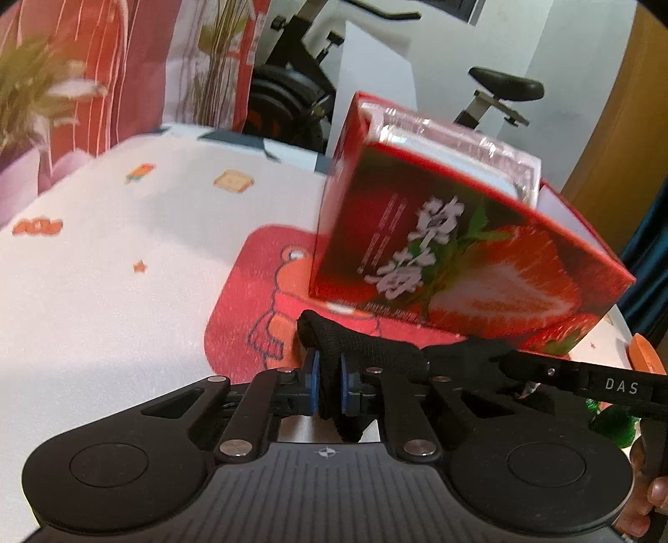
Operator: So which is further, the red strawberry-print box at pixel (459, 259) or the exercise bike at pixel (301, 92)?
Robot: The exercise bike
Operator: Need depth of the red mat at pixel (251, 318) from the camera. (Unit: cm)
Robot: 21.5cm
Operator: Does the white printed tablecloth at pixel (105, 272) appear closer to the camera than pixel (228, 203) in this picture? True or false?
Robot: True
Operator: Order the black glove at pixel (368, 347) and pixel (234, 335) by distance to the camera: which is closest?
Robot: The black glove at pixel (368, 347)
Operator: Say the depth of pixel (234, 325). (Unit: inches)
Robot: 8.1in
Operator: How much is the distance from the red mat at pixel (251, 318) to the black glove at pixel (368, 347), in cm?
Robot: 9.3cm
